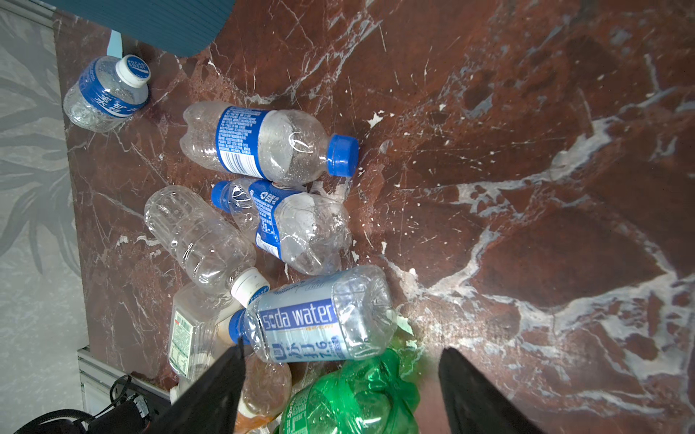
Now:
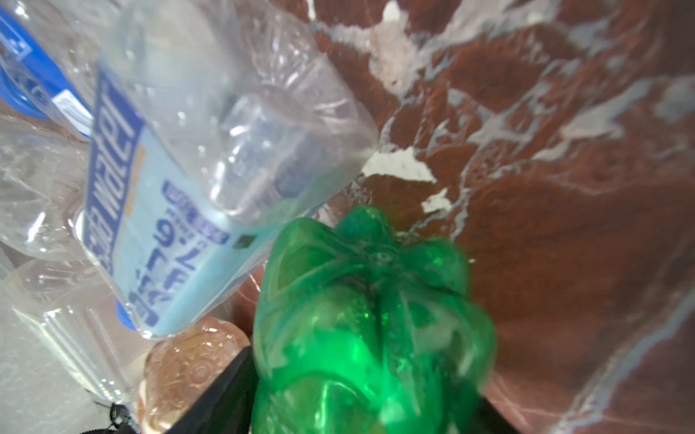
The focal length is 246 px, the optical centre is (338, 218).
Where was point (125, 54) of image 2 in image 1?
[337, 298]
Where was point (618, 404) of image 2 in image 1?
out of view
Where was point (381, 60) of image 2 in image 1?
[406, 292]
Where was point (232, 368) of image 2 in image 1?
on the gripper
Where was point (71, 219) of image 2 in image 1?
[231, 286]
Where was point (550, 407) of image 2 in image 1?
out of view
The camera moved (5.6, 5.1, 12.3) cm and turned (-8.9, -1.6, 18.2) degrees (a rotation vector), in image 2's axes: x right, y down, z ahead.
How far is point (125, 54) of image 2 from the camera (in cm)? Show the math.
Match in image 1: (337, 298)
Lens distortion: small, but non-square pixels can throw off triangulation
Estimated depth ≈ 4.7 cm
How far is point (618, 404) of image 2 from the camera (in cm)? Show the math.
Match in image 1: out of view, so can't triangulate
Estimated depth ≈ 7.9 cm
